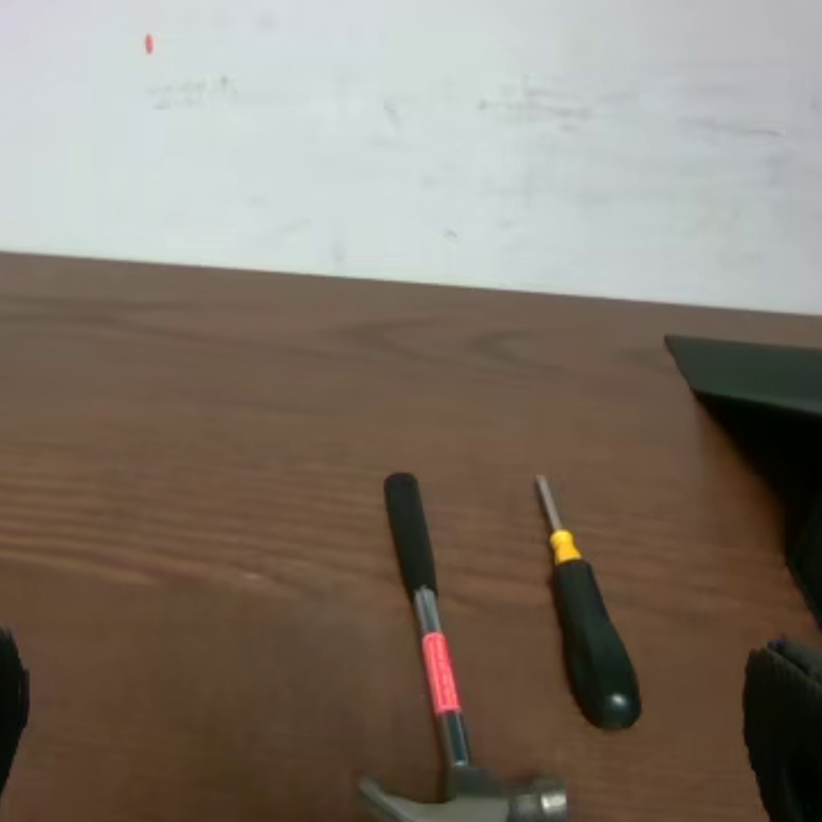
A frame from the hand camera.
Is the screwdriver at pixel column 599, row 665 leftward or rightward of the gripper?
right
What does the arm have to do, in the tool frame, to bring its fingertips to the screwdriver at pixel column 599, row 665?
3.1 inches right, 5.4 inches down, 5.4 inches forward
